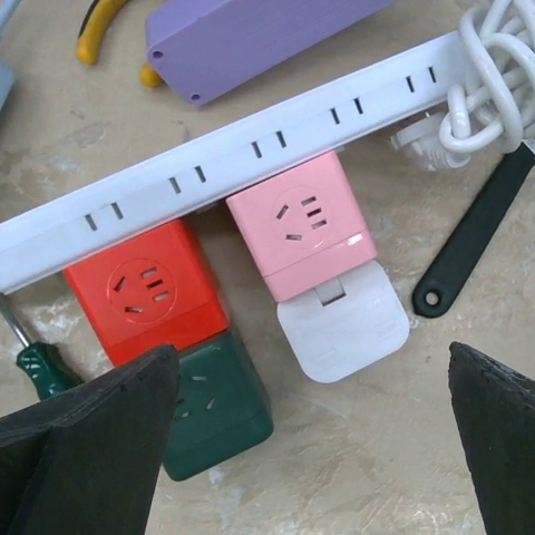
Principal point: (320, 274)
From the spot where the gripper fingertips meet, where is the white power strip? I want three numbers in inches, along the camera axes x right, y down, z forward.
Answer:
(-5.2, -1.5, 2.7)
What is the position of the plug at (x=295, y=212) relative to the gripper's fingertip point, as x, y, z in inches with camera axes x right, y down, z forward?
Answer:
(-0.4, -2.2, 3.5)
